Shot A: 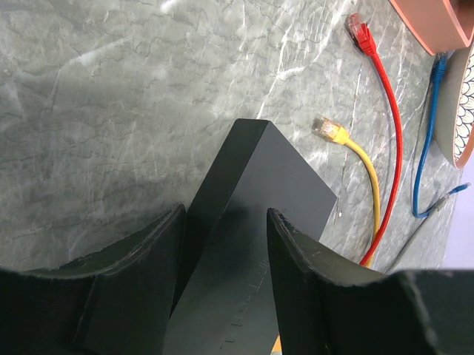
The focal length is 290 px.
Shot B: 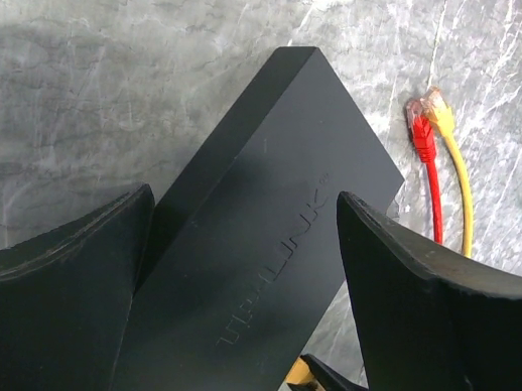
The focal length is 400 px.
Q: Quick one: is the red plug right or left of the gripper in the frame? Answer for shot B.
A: right
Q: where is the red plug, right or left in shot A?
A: right
